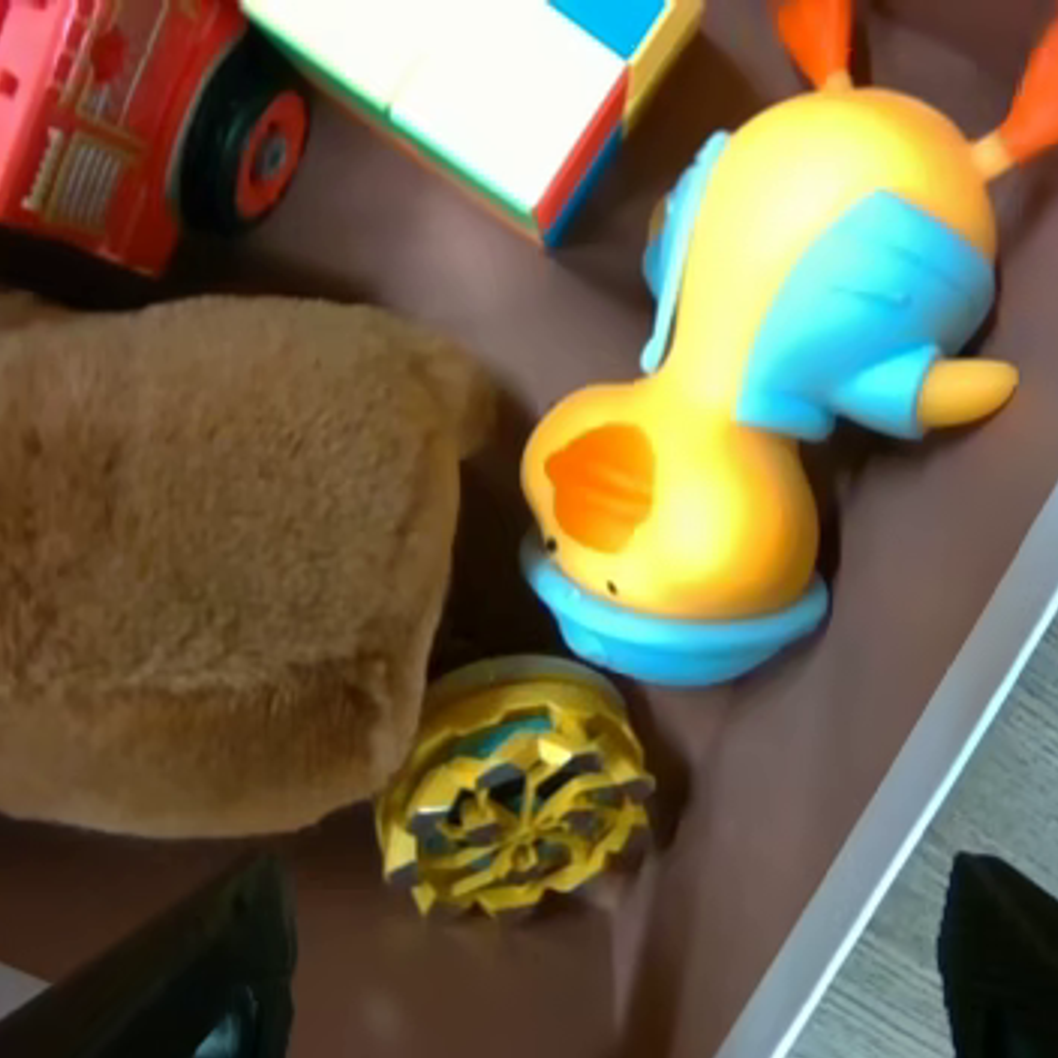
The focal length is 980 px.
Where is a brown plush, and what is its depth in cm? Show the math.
Location: (88, 521)
Endpoints: (73, 822), (115, 316)
Span in pixels = √((115 − 73)² + (822 − 316)²) = 508 px
Actual span ≈ 6.8 cm
Depth = focal length × actual span / span in pixels = 980 × 6.8 / 508 = 13.1 cm
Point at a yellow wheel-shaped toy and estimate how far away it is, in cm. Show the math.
Location: (509, 813)
Endpoints: (379, 832), (631, 735)
Span in pixels = √((631 − 379)² + (832 − 735)²) = 270 px
Actual span ≈ 4.9 cm
Depth = focal length × actual span / span in pixels = 980 × 4.9 / 270 = 17.8 cm
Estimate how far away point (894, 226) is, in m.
0.143
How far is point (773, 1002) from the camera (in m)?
0.127
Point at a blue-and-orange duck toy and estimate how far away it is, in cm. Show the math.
Location: (819, 269)
Endpoints: (657, 229), (983, 415)
Span in pixels = √((983 − 657)² + (415 − 229)²) = 375 px
Actual span ≈ 6.0 cm
Depth = focal length × actual span / span in pixels = 980 × 6.0 / 375 = 15.7 cm
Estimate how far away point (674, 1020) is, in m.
0.151
